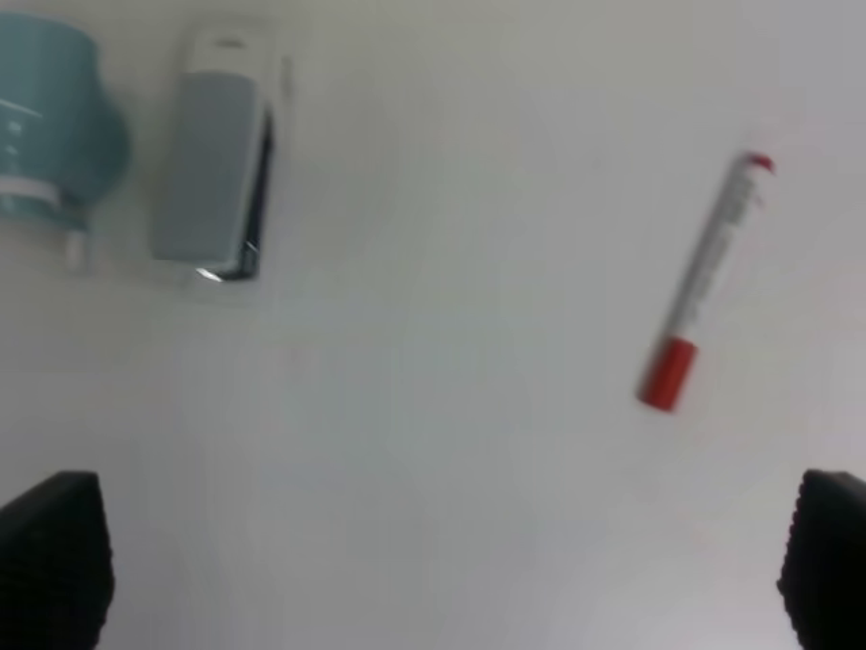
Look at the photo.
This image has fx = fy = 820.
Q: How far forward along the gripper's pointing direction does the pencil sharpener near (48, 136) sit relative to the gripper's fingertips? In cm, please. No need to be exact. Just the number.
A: 27
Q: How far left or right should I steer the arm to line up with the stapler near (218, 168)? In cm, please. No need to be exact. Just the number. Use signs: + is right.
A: -9
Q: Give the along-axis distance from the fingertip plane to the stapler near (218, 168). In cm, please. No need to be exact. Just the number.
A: 27
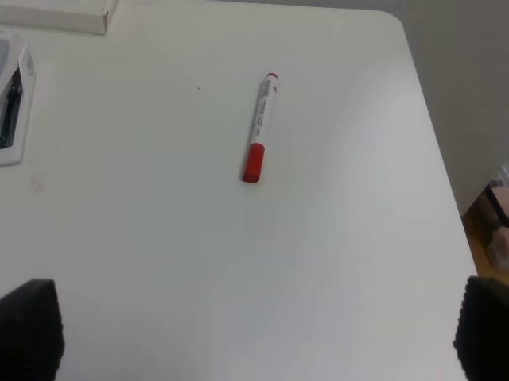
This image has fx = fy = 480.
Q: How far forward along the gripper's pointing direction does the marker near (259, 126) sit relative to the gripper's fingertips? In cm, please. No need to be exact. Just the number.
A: 39
